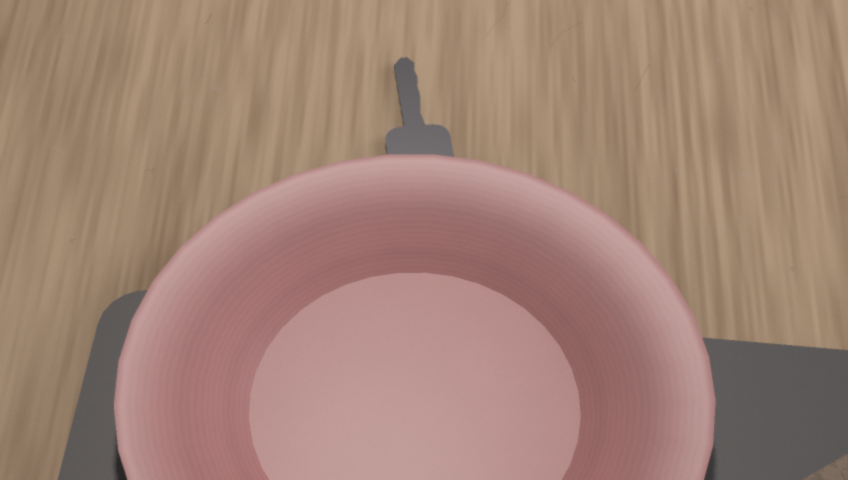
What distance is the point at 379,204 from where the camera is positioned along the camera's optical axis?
538 millimetres

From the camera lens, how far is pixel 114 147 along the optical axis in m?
0.569

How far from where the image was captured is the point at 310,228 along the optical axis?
53.2 cm

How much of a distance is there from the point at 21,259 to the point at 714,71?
24.6 cm

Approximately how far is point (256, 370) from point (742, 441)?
14.6 cm

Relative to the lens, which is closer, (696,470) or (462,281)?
(696,470)

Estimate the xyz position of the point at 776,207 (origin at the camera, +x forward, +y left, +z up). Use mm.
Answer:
(558, -116, 11)

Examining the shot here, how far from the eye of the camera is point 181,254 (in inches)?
20.41

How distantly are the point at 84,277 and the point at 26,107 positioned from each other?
0.078m

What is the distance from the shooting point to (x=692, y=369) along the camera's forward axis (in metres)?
0.497

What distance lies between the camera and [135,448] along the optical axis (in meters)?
0.477

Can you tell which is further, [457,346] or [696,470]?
[457,346]

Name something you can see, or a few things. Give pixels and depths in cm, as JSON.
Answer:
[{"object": "key", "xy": [413, 120], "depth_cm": 57.5}]

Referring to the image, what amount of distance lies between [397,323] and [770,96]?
16.4cm

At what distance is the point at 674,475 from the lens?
0.476m

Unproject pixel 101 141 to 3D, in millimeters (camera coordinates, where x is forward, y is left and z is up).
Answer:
(570, 109, 33)

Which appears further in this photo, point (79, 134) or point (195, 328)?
point (79, 134)

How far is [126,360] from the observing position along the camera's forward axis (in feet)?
1.622
